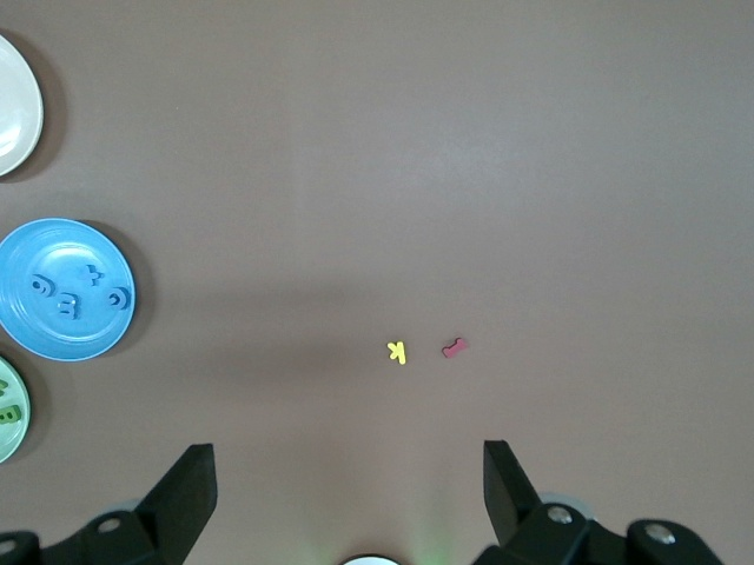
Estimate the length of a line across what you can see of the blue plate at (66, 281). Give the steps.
Actual span: about 19.6 cm
Opposite edges: (67, 219), (67, 360)
Span in the image = 360 - 219 = 141 px
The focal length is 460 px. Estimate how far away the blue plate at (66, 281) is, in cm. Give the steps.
Distance from the camera = focal length * actual span / span in the image = 460 * 19.6 / 141 = 63.9 cm
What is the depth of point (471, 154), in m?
0.613
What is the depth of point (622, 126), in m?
0.607
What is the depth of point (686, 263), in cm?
63.6
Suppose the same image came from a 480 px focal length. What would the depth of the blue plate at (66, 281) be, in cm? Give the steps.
Distance from the camera = focal length * actual span / span in the image = 480 * 19.6 / 141 = 66.7 cm
